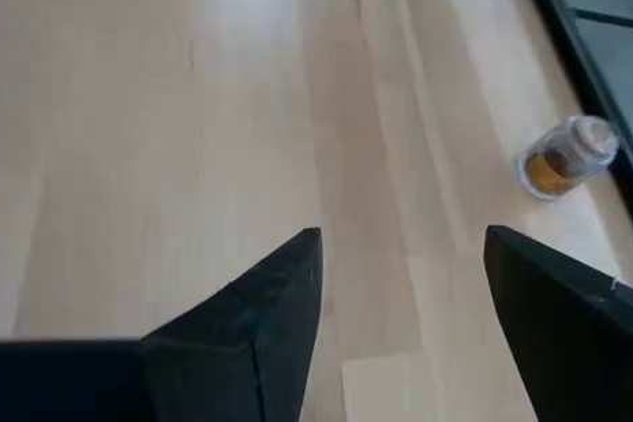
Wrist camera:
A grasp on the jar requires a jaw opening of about 40 mm.
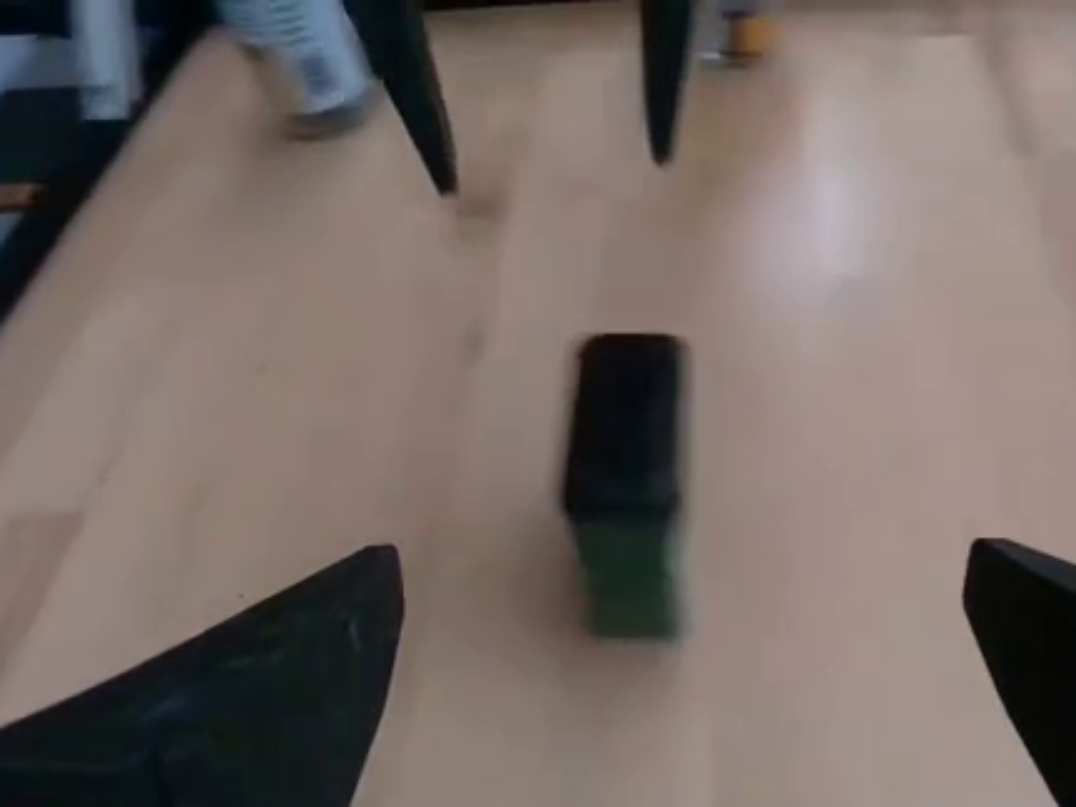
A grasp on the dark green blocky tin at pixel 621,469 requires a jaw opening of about 28 mm.
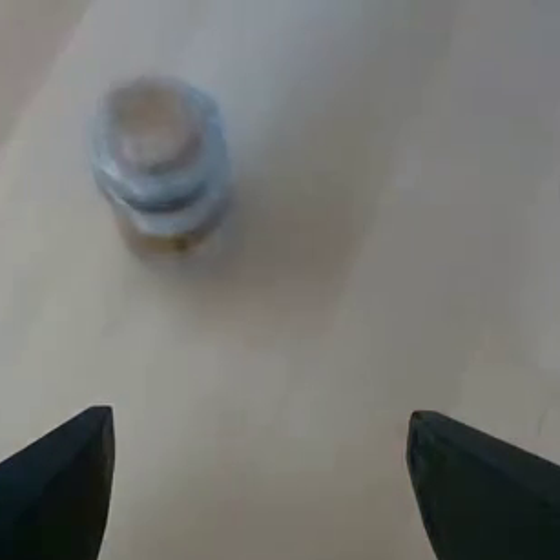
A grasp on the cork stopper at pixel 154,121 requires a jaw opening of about 25 mm.
